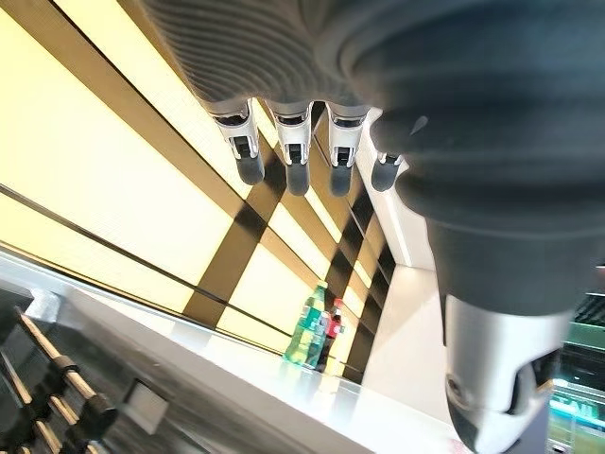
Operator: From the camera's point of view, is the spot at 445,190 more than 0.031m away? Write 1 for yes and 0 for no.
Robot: 1
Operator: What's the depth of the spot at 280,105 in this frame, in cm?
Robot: 11.4cm, roughly.
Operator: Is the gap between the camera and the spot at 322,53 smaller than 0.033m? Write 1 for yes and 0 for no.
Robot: 0
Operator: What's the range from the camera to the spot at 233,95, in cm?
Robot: About 9.3cm from the camera.
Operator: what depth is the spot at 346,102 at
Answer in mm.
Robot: The depth is 97mm.
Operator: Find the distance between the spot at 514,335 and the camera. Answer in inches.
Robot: The camera is 3.0in from the spot at 514,335.
